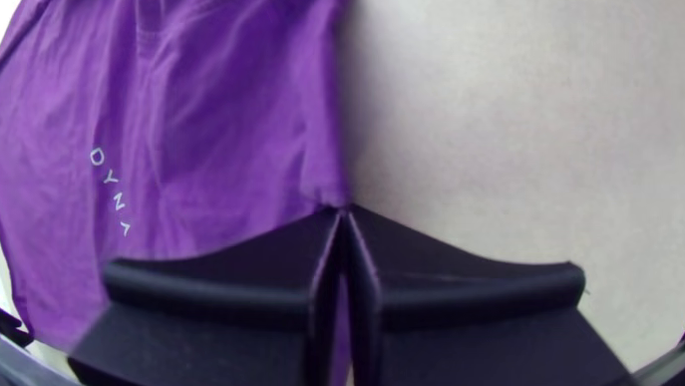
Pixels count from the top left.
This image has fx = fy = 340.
Q: Could you estimate how far the shirt near (236, 116) is from the camera?
Options: 13.4 cm | 23.1 cm
A: 13.4 cm
Q: distance between the shirt near (236, 116) and the surface at (355, 113)?
Options: 4.9 cm | 3.3 cm
A: 4.9 cm
Q: Need depth of the surface at (57, 47) from the camera.
Options: 38.3 cm | 10.9 cm | 20.4 cm
A: 20.4 cm
Q: Estimate the distance between the camera and the surface at (251, 135).
Options: 6.4 cm | 9.3 cm | 19.7 cm | 13.5 cm
A: 13.5 cm
Q: the depth at the surface at (569, 60)?
Options: 4.7 cm | 1.1 cm | 2.3 cm | 9.7 cm
A: 9.7 cm
